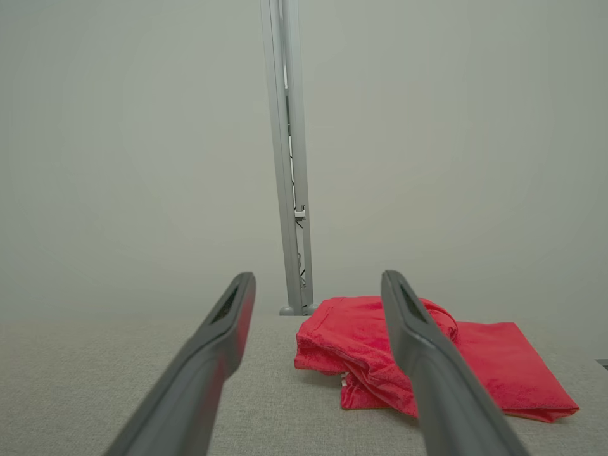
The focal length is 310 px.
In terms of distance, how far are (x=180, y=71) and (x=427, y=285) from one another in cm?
76.1

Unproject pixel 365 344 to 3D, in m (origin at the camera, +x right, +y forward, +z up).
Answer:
(0.059, 0.293, -0.114)

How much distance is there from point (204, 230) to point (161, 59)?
384 millimetres

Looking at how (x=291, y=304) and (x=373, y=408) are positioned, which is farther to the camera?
(x=291, y=304)

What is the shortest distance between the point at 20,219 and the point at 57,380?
66.8 cm

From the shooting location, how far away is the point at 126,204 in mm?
783

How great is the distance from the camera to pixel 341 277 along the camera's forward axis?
2.599 ft

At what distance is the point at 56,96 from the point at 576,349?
110.1cm

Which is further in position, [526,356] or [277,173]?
[277,173]

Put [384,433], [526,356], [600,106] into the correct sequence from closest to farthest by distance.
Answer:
[384,433] < [526,356] < [600,106]

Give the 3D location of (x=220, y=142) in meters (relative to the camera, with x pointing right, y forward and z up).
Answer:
(-0.193, 0.734, 0.195)

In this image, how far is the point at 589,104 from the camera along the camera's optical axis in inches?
25.21

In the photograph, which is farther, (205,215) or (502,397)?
(205,215)

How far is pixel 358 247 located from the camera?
0.768 meters

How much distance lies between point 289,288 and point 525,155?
24.87 inches

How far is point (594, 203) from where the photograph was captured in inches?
26.82

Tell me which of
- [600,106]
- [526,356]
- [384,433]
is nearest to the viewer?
[384,433]

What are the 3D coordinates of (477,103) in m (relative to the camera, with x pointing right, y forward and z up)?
(0.369, 0.667, 0.265)

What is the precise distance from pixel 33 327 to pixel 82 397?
0.983ft

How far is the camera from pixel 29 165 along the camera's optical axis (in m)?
0.776

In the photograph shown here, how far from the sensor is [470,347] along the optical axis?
0.339m

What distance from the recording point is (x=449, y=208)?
2.368ft

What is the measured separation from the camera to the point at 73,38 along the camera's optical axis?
702 millimetres
